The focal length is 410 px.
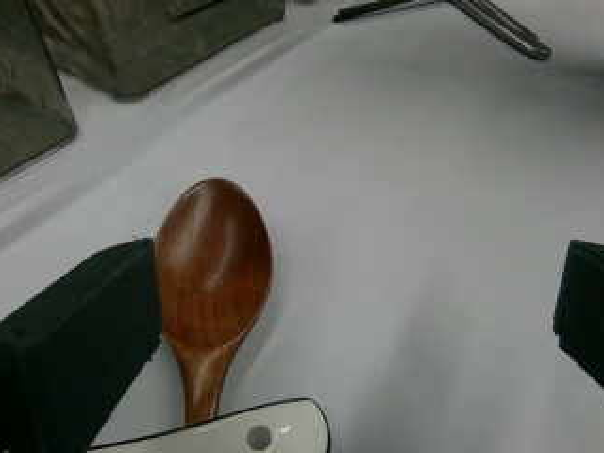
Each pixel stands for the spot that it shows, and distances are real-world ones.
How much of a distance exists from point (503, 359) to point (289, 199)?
0.11m

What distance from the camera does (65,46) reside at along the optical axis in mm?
214

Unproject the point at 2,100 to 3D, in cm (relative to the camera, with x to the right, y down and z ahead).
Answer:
(-11.5, -4.8, 16.2)

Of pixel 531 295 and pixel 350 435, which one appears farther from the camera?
pixel 531 295

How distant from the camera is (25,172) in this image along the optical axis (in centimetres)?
18.2

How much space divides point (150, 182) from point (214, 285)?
0.230 feet

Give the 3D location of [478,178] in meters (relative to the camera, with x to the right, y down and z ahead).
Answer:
(0.090, -0.025, 0.204)

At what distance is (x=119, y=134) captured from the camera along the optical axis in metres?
0.20

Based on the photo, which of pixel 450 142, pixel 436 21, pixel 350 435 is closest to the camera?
pixel 350 435

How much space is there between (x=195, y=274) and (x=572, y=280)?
0.362 feet

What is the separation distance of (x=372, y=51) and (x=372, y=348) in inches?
8.47

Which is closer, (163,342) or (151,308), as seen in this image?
(151,308)

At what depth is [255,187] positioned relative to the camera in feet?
0.61

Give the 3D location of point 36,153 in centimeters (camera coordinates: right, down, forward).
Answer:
(-11.6, -3.2, 18.4)

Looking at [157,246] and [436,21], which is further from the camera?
[436,21]

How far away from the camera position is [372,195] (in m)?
0.19

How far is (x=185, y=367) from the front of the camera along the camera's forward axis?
12.4 centimetres

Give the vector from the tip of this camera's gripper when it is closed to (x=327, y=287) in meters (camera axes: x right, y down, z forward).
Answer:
(-0.005, 0.016, 0.043)

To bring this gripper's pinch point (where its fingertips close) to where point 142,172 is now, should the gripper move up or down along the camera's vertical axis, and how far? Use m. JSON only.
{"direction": "up", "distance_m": 0.032}

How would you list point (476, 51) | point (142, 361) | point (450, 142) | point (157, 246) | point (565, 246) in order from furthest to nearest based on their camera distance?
point (476, 51), point (450, 142), point (565, 246), point (157, 246), point (142, 361)

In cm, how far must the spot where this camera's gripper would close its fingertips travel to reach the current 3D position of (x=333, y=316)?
4.4

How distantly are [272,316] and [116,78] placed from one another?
5.83 inches

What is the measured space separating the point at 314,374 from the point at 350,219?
0.231 ft

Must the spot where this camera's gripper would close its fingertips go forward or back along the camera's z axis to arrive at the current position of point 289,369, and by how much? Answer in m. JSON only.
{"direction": "forward", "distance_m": 0.022}

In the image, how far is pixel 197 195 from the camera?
15.7 centimetres

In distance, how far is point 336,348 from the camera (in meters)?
0.14

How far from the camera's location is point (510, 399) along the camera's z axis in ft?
0.44
